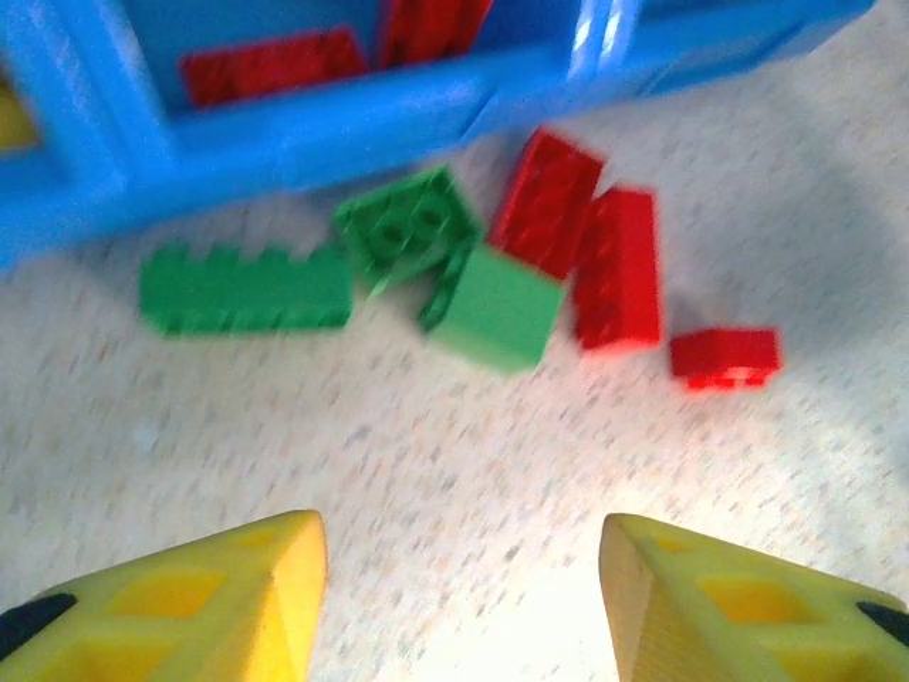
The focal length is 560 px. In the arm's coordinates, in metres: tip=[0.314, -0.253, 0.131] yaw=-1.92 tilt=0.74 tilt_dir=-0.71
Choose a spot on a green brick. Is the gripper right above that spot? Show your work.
Green brick: at (490, 311)
Going straight down, the gripper lands at: (365, 498)
Offset right in the picture ≈ 0.037 m
Offset up in the picture ≈ 0.065 m
Picture right, in the arm's axes = (cos(yaw), sin(yaw)) = (cos(-1.92), sin(-1.92)) = (-0.342, -0.940)
Picture up, in the arm's axes = (-sin(yaw), cos(yaw)) = (0.940, -0.342)
Move = offset right * picture right + offset up * picture up = 0.037 * (-0.342, -0.940) + 0.065 * (0.940, -0.342) = (0.048, -0.057) m
Target = tip + move = (0.314, -0.253) + (0.048, -0.057) = (0.362, -0.310) m
Length of the move = sqrt(0.048^2 + (-0.057)^2) = 0.075 m
Lined up (within 0.02 m)? 0.075 >= 0.02, so no
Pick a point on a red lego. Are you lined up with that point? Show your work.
Red lego: at (720, 358)
Going straight down, the gripper lands at: (365, 498)
Offset right in the picture ≈ 0.134 m
Offset up in the picture ≈ 0.053 m
Picture right, in the arm's axes = (cos(yaw), sin(yaw)) = (cos(-1.92), sin(-1.92)) = (-0.342, -0.940)
Picture up, in the arm's axes = (-sin(yaw), cos(yaw)) = (0.940, -0.342)
Move = offset right * picture right + offset up * picture up = 0.134 * (-0.342, -0.940) + 0.053 * (0.940, -0.342) = (0.004, -0.144) m
Target = tip + move = (0.314, -0.253) + (0.004, -0.144) = (0.318, -0.397) m
Length of the move = sqrt(0.004^2 + (-0.144)^2) = 0.144 m
Lined up (within 0.02 m)? 0.144 >= 0.02, so no
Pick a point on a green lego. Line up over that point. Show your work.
Green lego: at (219, 294)
Going straight down, the gripper lands at: (365, 498)
Offset right in the picture ≈ -0.052 m
Offset up in the picture ≈ 0.063 m
Picture right, in the arm's axes = (cos(yaw), sin(yaw)) = (cos(-1.92), sin(-1.92)) = (-0.342, -0.940)
Picture up, in the arm's axes = (-sin(yaw), cos(yaw)) = (0.940, -0.342)
Move = offset right * picture right + offset up * picture up = -0.052 * (-0.342, -0.940) + 0.063 * (0.940, -0.342) = (0.077, 0.027) m
Target = tip + move = (0.314, -0.253) + (0.077, 0.027) = (0.391, -0.226) m
Length of the move = sqrt(0.077^2 + 0.027^2) = 0.082 m
Lined up before the move (within 0.02 m)? 0.082 >= 0.02, so no
